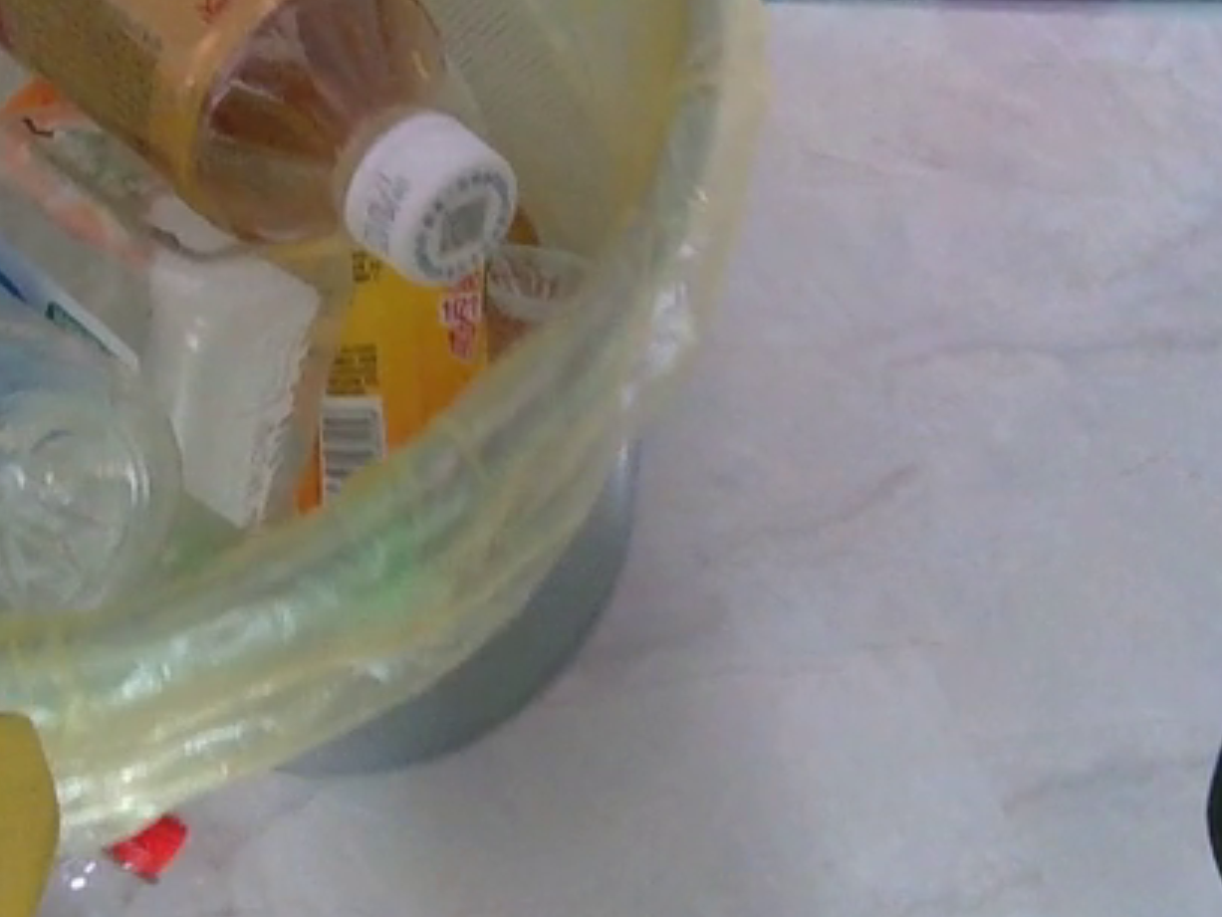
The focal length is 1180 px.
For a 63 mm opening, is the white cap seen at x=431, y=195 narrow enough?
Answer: yep
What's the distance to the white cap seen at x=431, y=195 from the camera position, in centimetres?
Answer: 21.6 cm
